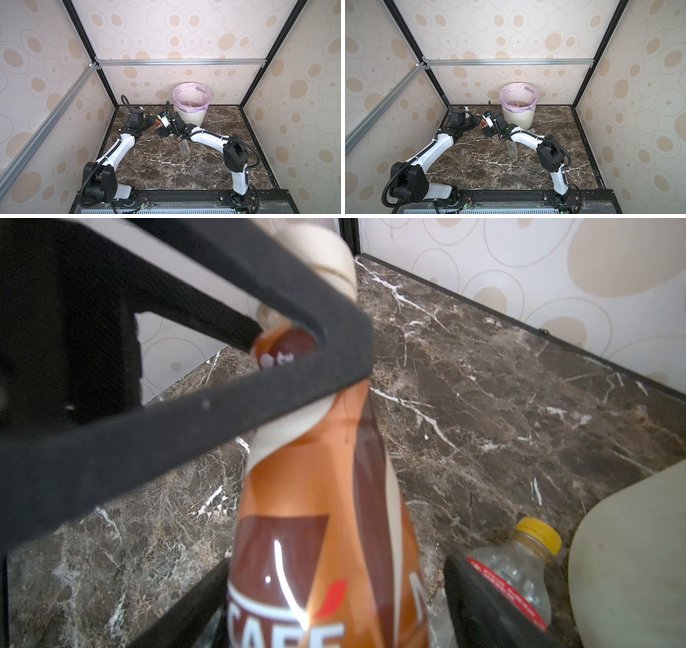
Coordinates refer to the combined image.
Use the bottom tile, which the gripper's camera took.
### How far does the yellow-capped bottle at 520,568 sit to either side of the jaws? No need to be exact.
It comes to 13 centimeters to the right.

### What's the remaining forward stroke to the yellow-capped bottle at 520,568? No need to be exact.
Approximately 5 centimeters.

